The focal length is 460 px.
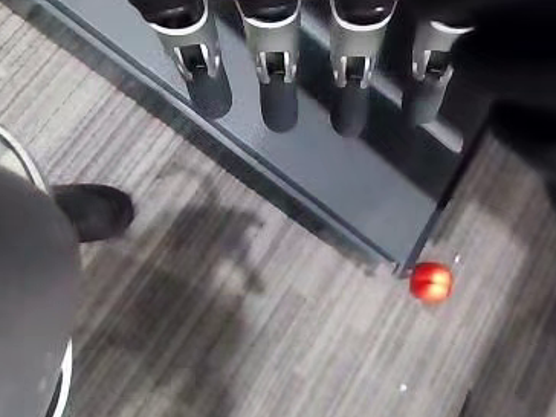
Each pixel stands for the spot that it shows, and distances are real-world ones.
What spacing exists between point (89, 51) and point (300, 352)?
0.459m

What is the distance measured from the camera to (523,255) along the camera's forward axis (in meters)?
0.741

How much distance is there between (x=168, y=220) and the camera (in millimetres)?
601

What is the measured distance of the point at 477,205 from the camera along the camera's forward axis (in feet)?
2.378

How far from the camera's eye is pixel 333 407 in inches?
24.84

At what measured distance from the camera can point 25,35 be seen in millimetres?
578

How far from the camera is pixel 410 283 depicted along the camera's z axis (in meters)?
0.675

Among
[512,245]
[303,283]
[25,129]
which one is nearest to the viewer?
[25,129]

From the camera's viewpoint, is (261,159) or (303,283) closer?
(261,159)

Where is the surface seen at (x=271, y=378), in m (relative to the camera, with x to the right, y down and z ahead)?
(-0.008, 0.227, 0.614)

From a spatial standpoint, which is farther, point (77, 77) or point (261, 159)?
point (77, 77)

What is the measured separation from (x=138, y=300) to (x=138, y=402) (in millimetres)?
123

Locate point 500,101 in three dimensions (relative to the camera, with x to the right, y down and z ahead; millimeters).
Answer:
(35, -17, 71)

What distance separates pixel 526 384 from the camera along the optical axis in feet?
2.360

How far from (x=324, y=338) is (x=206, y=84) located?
539mm

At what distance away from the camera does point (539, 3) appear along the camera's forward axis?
0.053 m

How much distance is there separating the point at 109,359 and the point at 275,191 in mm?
292

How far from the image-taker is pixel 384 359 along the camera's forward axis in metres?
0.658

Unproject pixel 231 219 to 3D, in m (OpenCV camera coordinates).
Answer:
(-0.060, 0.014, 0.622)

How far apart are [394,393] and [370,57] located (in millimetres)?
618

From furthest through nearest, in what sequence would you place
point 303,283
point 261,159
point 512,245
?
1. point 512,245
2. point 303,283
3. point 261,159

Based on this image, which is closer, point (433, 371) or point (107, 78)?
point (107, 78)

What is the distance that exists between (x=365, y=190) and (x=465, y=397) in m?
0.409
